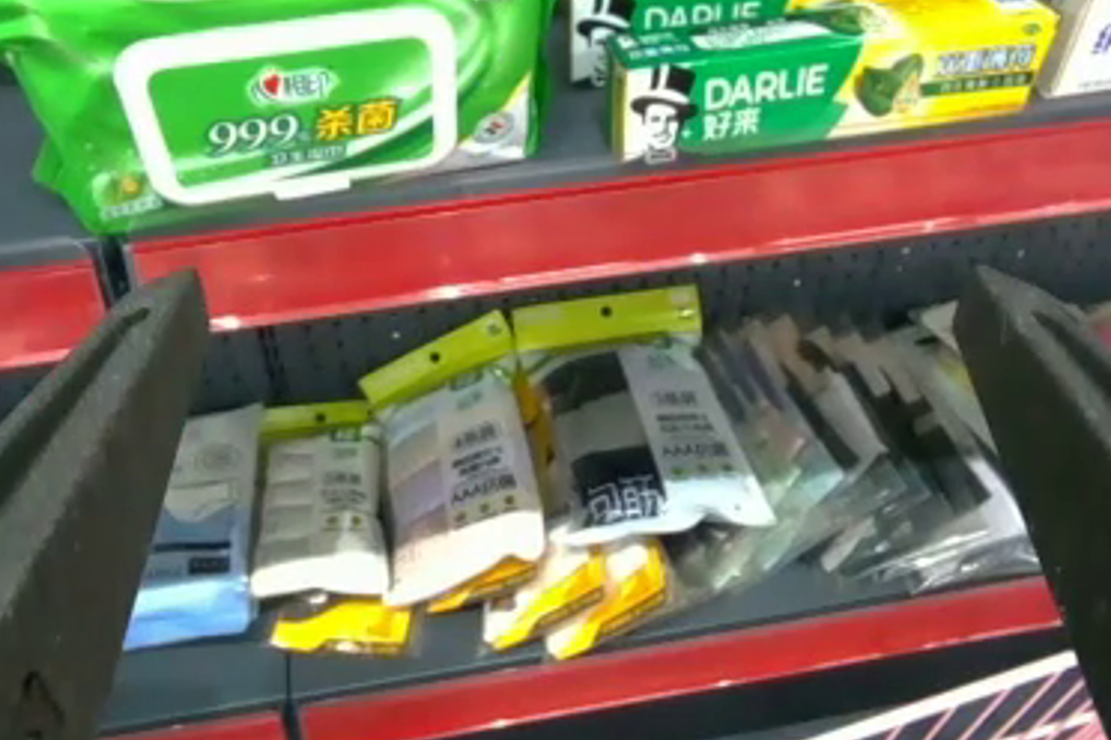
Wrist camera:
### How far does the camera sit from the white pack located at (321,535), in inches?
31.9 in

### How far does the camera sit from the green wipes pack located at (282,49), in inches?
13.6 in

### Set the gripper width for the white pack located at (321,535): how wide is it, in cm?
9.8 cm

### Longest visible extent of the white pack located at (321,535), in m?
0.167 m

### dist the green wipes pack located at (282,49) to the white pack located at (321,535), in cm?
54.1 cm

